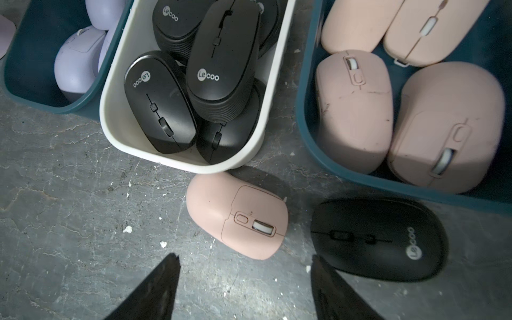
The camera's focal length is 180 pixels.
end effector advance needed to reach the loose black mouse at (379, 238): 35 millimetres
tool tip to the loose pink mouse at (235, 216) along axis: 57 millimetres
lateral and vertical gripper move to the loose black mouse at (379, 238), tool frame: right: 100 millimetres, down: 22 millimetres
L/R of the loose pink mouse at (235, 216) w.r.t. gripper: left
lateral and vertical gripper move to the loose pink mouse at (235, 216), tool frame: left: 10 millimetres, down: 23 millimetres
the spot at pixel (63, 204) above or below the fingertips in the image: above
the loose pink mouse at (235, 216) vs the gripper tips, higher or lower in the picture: higher
